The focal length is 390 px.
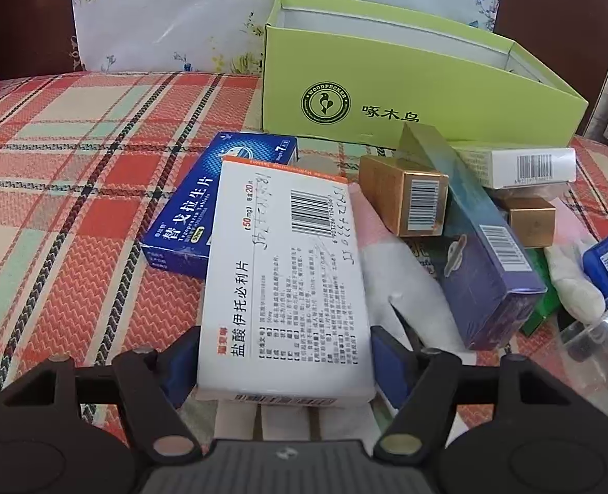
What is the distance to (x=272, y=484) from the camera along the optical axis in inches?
2.02

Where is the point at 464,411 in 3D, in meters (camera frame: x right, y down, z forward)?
(0.073, 0.074, 0.151)

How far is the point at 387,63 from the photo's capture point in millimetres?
244

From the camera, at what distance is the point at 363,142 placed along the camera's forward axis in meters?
0.295

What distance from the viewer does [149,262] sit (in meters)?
0.190

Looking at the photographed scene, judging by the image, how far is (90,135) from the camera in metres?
0.269

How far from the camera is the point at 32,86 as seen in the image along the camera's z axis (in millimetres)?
338

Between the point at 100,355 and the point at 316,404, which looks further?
the point at 100,355

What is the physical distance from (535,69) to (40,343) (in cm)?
47.0

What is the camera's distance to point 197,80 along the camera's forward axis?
355 mm

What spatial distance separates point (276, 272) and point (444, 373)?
0.078m

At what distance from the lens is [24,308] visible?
0.525 ft

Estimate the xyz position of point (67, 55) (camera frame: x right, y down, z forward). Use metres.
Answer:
(-0.286, -0.234, 0.362)

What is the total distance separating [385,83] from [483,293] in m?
0.176

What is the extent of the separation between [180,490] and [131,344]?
0.424ft

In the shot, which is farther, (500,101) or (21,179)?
(500,101)

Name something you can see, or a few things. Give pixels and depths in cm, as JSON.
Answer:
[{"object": "white medicine box", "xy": [284, 278], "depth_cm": 14.7}]

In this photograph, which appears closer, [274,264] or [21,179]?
[274,264]
